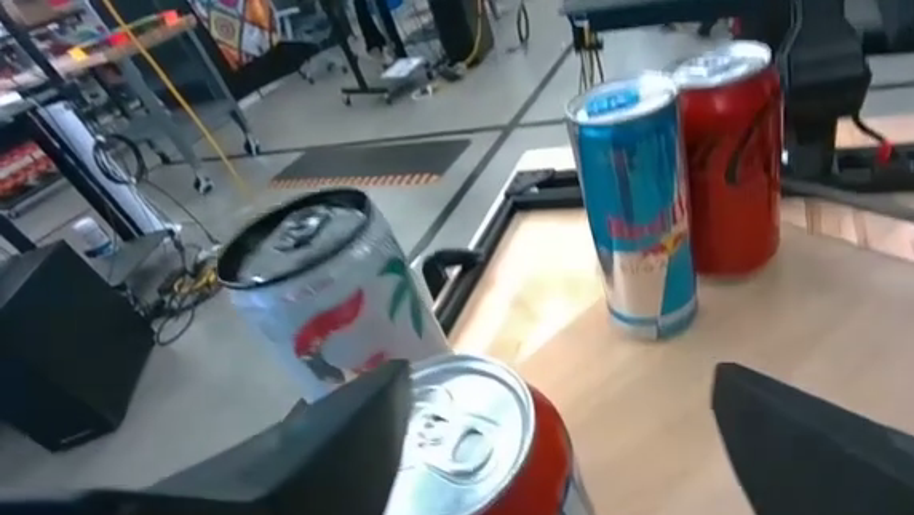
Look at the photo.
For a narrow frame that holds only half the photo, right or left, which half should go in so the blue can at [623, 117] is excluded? left
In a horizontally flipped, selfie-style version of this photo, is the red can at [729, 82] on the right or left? left
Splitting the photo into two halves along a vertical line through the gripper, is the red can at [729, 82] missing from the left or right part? left
